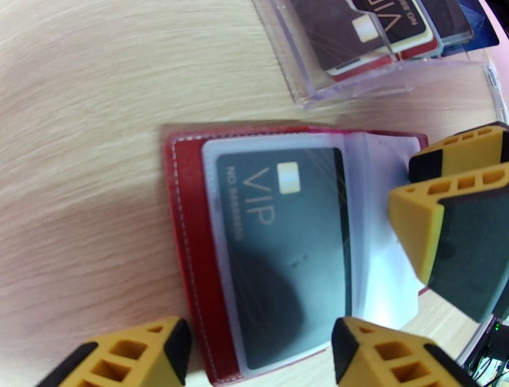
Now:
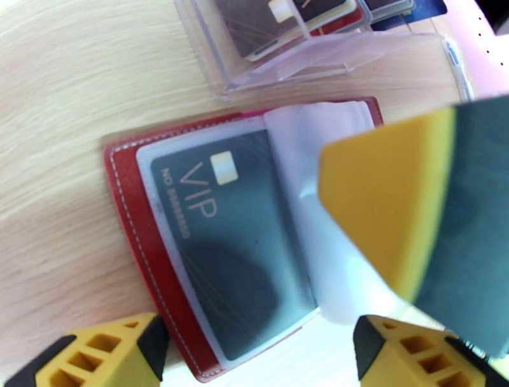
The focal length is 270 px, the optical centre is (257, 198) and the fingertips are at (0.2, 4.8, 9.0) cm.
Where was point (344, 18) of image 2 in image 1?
[422, 46]
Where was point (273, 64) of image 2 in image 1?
[355, 82]
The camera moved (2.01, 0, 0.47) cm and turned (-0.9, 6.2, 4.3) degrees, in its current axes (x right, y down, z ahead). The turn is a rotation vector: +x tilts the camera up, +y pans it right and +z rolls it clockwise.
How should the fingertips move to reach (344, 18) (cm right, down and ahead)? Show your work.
In image 1: (422, 46)
Lens distortion: too large to triangulate
Estimated depth ≈ 7.8 cm
Right of the camera ≈ 3.2 cm
Down from the camera ≈ -6.7 cm
Offset = (right, down, depth) - fingertips = (3.2, -6.7, 7.8) - (0.2, 4.8, 9.0) = (3.0, -11.5, -1.2) cm
Is that point where the fingertips would close? no
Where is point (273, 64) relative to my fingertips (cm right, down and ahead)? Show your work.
In image 1: (355, 82)
Lens distortion: too large to triangulate
Estimated depth ≈ 9.6 cm
Right of the camera ≈ 0.6 cm
Down from the camera ≈ -5.3 cm
Offset = (right, down, depth) - fingertips = (0.6, -5.3, 9.6) - (0.2, 4.8, 9.0) = (0.4, -10.1, 0.6) cm
Is that point where the fingertips would close? no
